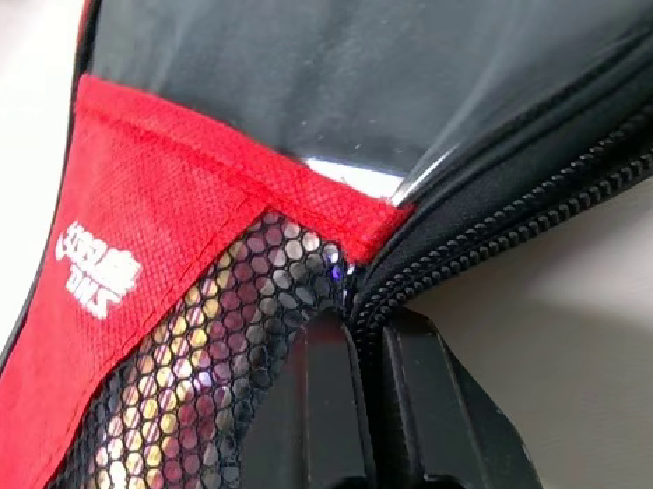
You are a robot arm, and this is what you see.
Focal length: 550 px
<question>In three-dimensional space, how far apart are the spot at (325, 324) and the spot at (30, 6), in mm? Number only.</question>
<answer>196</answer>
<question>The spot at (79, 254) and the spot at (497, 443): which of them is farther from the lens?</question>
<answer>spot at (79, 254)</answer>
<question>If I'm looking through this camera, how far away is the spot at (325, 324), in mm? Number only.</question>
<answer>83</answer>
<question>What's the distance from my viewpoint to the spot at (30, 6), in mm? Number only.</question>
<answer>207</answer>
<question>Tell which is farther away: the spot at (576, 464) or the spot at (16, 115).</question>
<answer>spot at (16, 115)</answer>
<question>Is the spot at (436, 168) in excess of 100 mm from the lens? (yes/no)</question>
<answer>no</answer>
